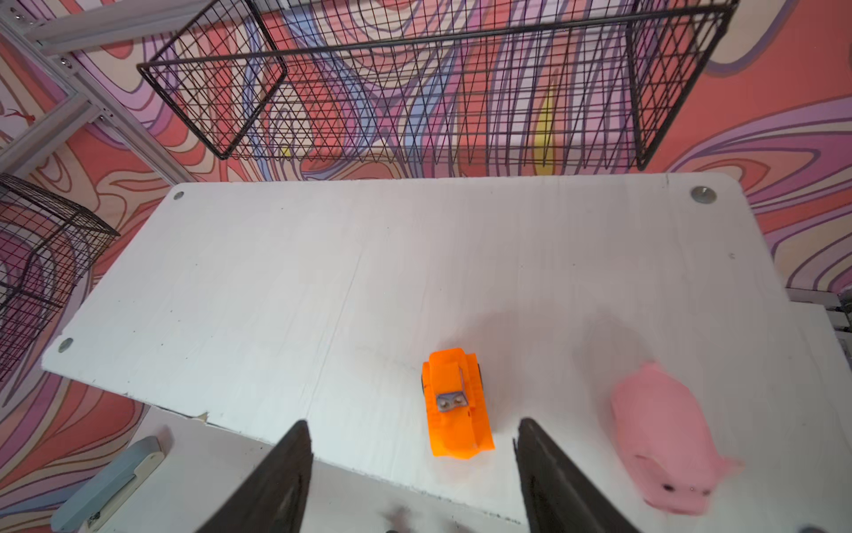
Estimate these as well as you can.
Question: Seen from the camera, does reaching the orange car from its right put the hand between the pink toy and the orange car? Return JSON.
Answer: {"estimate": "yes"}

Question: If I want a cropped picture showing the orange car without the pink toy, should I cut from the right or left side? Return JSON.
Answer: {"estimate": "right"}

